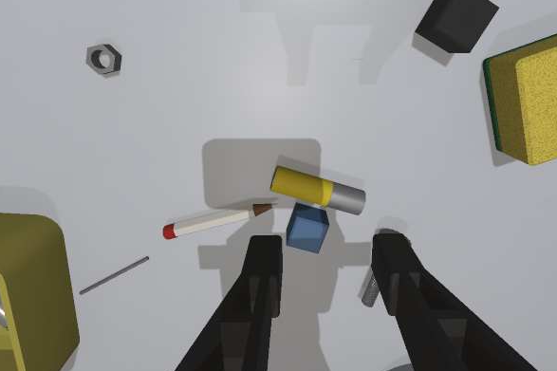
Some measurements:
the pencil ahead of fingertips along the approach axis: 4.0 in
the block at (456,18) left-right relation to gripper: right
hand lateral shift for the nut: 5.3 in to the left
